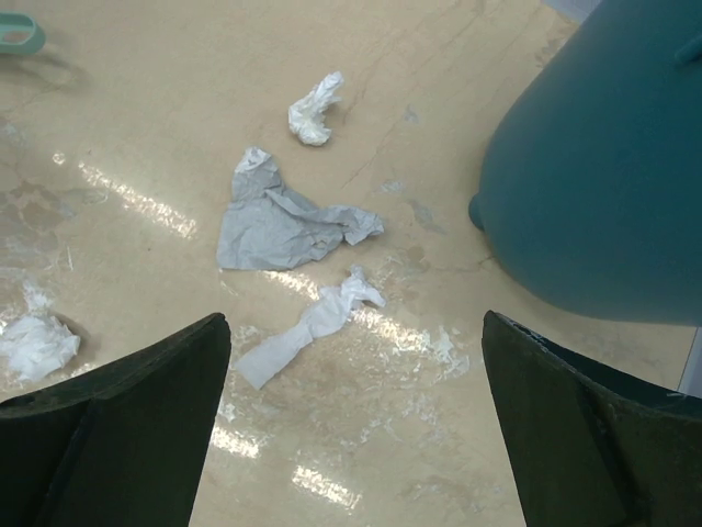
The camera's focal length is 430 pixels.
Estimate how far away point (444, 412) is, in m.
0.364
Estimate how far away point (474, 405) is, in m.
0.368
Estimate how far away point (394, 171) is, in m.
0.383
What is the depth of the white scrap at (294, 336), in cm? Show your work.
True span ≈ 12.3 cm
Edges: (241, 372), (369, 286)
Span in the image = √((369 − 241)² + (372 − 286)²) = 154 px
Depth = focal length × true span ÷ span in the image = 430 × 12.3 ÷ 154 = 34.3 cm
